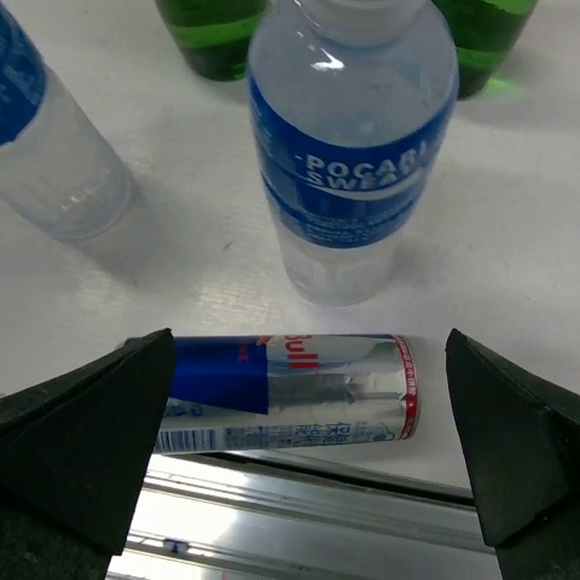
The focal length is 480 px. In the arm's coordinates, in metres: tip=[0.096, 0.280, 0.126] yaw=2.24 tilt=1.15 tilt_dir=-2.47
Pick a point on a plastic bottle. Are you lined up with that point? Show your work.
Plastic bottle: at (7, 123)
Going straight down, the gripper lands at: (316, 369)
Error right in the picture ≈ -0.123 m
Error up in the picture ≈ 0.094 m
Picture right, in the arm's axes = (cos(yaw), sin(yaw)) = (cos(2.24), sin(2.24)) = (-0.620, 0.784)
Picture up, in the arm's axes = (-sin(yaw), cos(yaw)) = (-0.784, -0.620)
Move = error right * picture right + error up * picture up = -0.123 * (-0.620, 0.784) + 0.094 * (-0.784, -0.620) = (0.003, -0.155) m
Goal = tip + move = (0.096, 0.280) + (0.003, -0.155) = (0.099, 0.125) m
Length of the move = sqrt(0.003^2 + (-0.155)^2) = 0.155 m
Lined up (within 0.02 m)? 0.155 >= 0.02, so no
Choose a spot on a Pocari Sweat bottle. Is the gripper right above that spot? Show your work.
Pocari Sweat bottle: at (354, 77)
Going straight down, the gripper lands at: (316, 369)
Error right in the picture ≈ 0.014 m
Error up in the picture ≈ 0.058 m
Picture right, in the arm's axes = (cos(yaw), sin(yaw)) = (cos(2.24), sin(2.24)) = (-0.620, 0.784)
Picture up, in the arm's axes = (-sin(yaw), cos(yaw)) = (-0.784, -0.620)
Move = error right * picture right + error up * picture up = 0.014 * (-0.620, 0.784) + 0.058 * (-0.784, -0.620) = (-0.054, -0.025) m
Goal = tip + move = (0.096, 0.280) + (-0.054, -0.025) = (0.042, 0.255) m
Length of the move = sqrt((-0.054)^2 + (-0.025)^2) = 0.060 m
Lined up (within 0.02 m)? 0.060 >= 0.02, so no
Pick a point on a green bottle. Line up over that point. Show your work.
Green bottle: at (212, 30)
Going straight down, the gripper lands at: (316, 369)
Error right in the picture ≈ -0.061 m
Error up in the picture ≈ 0.195 m
Picture right, in the arm's axes = (cos(yaw), sin(yaw)) = (cos(2.24), sin(2.24)) = (-0.620, 0.784)
Picture up, in the arm's axes = (-sin(yaw), cos(yaw)) = (-0.784, -0.620)
Move = error right * picture right + error up * picture up = -0.061 * (-0.620, 0.784) + 0.195 * (-0.784, -0.620) = (-0.115, -0.169) m
Goal = tip + move = (0.096, 0.280) + (-0.115, -0.169) = (-0.019, 0.111) m
Length of the move = sqrt((-0.115)^2 + (-0.169)^2) = 0.204 m
Lined up before moving (within 0.02 m)? 0.204 >= 0.02, so no
